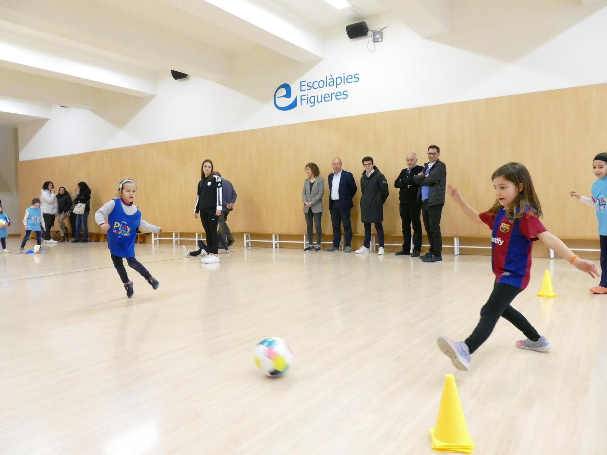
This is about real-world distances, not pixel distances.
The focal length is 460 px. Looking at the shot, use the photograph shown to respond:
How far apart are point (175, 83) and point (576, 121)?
8.96 metres

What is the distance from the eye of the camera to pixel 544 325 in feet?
11.0

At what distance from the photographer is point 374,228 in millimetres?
9034

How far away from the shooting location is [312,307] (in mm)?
4064

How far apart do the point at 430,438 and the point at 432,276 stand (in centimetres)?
403

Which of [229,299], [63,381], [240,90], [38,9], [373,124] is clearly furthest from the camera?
[240,90]

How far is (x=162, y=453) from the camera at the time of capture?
164cm

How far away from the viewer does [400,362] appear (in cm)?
259

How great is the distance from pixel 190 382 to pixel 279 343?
1.61 feet

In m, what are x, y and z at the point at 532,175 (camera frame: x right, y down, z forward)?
(3.59, -0.82, 7.32)

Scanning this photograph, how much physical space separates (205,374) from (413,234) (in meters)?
6.06

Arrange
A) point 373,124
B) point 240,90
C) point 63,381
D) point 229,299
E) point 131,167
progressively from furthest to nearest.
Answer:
point 131,167
point 240,90
point 373,124
point 229,299
point 63,381

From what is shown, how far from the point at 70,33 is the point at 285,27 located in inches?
147

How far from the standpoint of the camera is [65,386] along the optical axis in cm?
230

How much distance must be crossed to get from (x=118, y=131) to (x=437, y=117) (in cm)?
905

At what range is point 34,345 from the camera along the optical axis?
3035 mm

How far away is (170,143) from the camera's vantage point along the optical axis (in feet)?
38.7

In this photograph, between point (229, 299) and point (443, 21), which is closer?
point (229, 299)

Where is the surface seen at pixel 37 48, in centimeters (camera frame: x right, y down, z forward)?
(-543, -366, 933)

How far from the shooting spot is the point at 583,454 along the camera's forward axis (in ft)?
5.26

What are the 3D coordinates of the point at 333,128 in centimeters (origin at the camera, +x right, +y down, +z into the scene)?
(59, -198, 926)

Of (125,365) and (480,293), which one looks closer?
(125,365)

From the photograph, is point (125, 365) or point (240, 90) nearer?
point (125, 365)
